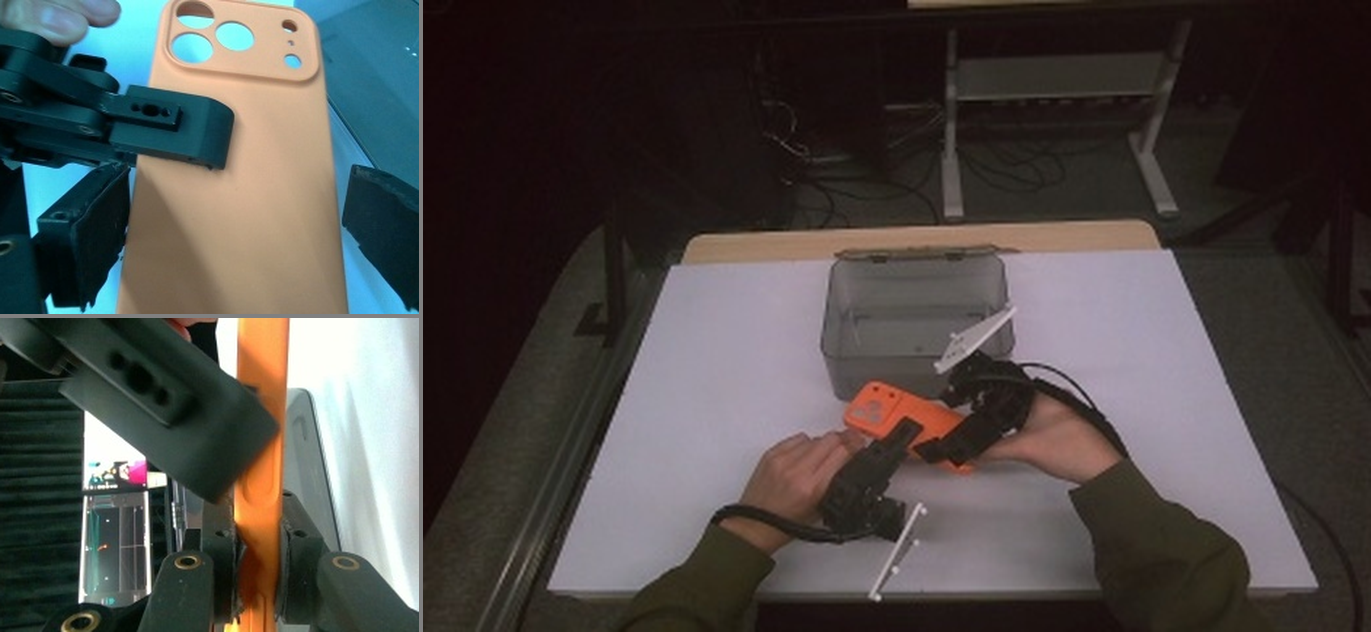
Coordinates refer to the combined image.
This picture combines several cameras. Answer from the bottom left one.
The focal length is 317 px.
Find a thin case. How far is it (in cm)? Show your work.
Pixel: (262, 499)
Edge pixels: (235, 491), (281, 493)
Size in pixels = √((281 − 235)² + (493 − 491)²) = 46 px
True size ≈ 1.3 cm
Depth = focal length × true size / size in pixels = 317 × 1.3 / 46 = 9.0 cm
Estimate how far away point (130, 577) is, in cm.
166.5
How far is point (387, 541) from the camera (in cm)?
16.5
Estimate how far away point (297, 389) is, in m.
0.25
